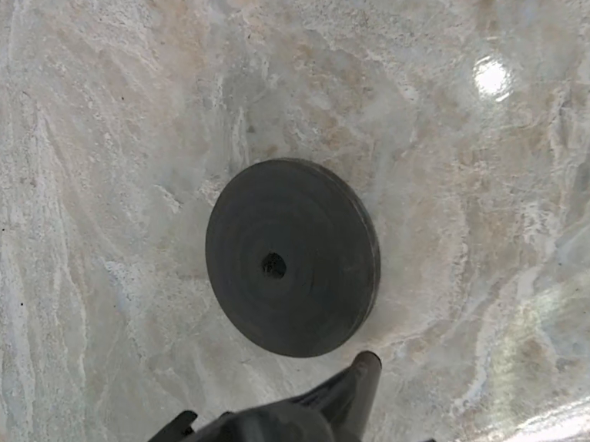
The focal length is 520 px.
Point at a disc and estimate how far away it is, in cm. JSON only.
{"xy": [290, 233], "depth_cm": 30.4}
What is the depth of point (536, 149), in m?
0.254
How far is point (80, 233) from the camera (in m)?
0.400
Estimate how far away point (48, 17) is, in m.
0.382
